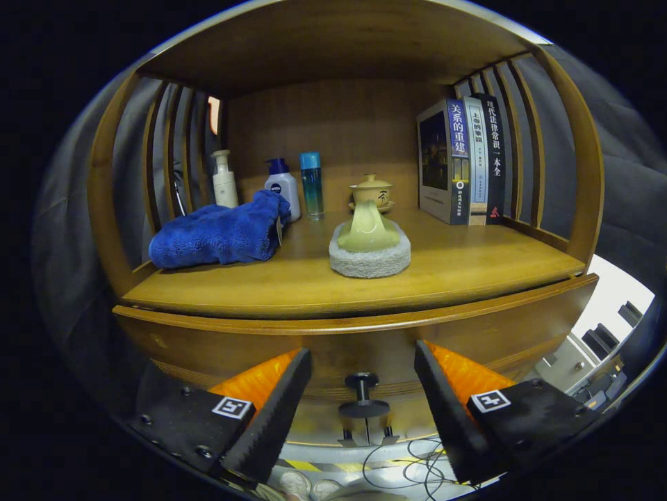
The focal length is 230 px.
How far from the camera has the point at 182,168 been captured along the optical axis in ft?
0.95

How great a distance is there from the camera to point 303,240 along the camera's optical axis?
300 millimetres

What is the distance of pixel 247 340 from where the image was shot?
0.14 meters

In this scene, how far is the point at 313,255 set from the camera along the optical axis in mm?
244

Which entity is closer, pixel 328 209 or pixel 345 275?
pixel 345 275

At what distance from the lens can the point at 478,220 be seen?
1.003 ft

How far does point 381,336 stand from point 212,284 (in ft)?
0.54

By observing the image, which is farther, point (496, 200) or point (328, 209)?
point (328, 209)

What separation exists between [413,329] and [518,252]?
180mm

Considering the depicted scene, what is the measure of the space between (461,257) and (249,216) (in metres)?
0.22

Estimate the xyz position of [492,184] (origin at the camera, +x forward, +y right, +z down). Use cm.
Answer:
(27.8, 24.4, -12.3)

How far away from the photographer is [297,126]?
1.348 feet

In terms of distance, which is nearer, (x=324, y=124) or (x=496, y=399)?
(x=496, y=399)

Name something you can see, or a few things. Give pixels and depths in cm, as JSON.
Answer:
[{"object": "countertop", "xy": [451, 271], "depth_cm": 17.5}, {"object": "blue towel", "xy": [217, 236], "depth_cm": 21.4}, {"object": "lidded cup", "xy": [372, 189], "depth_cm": 38.3}]

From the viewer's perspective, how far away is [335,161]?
0.44 m

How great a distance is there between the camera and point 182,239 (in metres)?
0.21

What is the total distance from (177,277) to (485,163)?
454 mm

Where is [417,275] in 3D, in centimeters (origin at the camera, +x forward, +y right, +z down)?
(17.5, 6.8, 2.4)
